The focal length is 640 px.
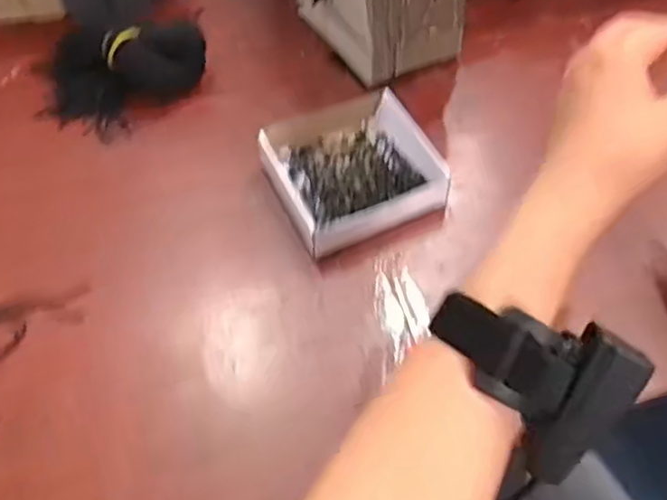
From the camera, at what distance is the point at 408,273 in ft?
1.356

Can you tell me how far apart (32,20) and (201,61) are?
18.4 centimetres

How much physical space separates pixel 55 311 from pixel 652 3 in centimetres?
63.6

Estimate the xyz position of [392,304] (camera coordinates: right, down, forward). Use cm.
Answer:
(3.8, 3.0, 40.1)

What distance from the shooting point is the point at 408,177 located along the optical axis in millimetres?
453

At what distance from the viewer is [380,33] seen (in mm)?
474

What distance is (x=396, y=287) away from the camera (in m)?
0.408

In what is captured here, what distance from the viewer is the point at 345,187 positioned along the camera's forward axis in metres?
0.453

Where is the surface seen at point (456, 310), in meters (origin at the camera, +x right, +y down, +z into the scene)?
(0.055, 0.024, 0.282)

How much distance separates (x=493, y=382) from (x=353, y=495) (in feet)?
0.234

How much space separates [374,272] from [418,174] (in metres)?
0.084

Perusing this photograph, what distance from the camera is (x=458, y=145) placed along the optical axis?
47.8 centimetres

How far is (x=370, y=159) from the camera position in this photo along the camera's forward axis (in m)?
0.469

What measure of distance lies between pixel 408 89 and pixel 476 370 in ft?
0.997

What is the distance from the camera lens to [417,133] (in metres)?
0.447

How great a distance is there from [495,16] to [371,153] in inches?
8.78

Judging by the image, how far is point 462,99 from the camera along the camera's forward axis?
511 mm

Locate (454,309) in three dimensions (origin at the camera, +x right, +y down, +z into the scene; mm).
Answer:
(54, 24, 285)
